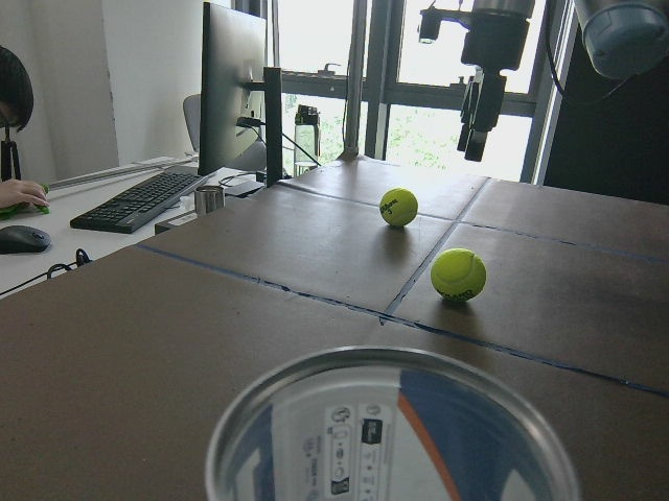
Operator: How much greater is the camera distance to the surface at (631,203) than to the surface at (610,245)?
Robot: Around 26.6 cm
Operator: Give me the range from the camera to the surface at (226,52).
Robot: Around 97.7 cm
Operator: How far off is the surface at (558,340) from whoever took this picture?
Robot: Around 55.2 cm
